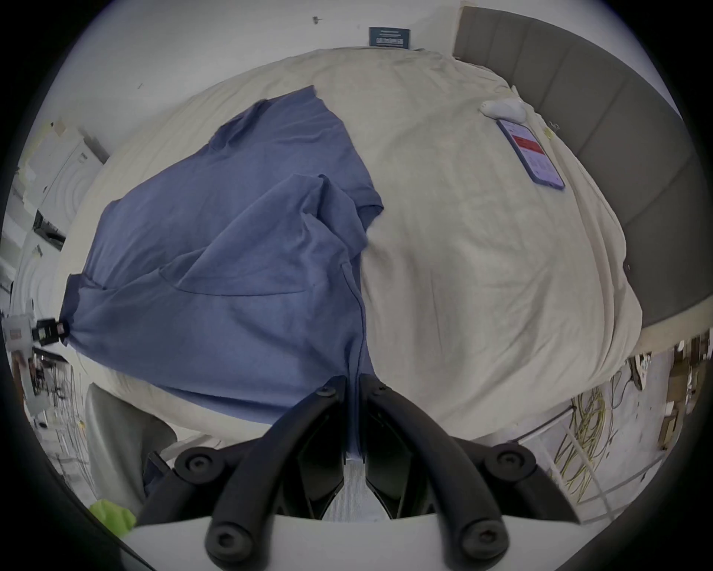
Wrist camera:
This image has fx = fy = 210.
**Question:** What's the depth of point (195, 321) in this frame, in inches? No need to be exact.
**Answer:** 7

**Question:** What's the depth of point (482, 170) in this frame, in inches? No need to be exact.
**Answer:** 8

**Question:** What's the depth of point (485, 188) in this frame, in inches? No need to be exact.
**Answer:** 8

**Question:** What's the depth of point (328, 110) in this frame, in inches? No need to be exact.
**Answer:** 10

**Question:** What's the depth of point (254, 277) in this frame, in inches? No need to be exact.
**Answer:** 7

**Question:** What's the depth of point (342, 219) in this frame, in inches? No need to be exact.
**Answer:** 7

